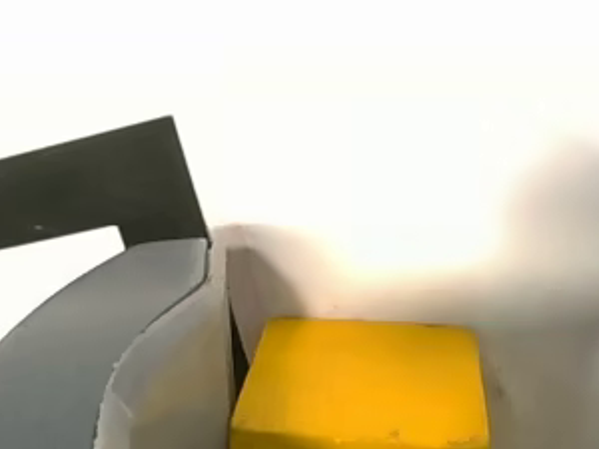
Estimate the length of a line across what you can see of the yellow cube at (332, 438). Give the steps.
Real size: about 4.0 cm
Endpoints: (230, 438), (488, 438)
Apparent size = 488 - 230 = 258 px
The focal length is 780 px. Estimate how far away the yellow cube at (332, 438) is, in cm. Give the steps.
Depth = focal length * real size / apparent size = 780 * 4.0 / 258 = 12.1 cm
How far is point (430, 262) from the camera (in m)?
0.145
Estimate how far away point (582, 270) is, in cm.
14.0
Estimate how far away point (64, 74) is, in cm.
14.5
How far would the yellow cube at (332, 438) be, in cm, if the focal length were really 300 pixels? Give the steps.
Depth = focal length * real size / apparent size = 300 * 4.0 / 258 = 4.7 cm
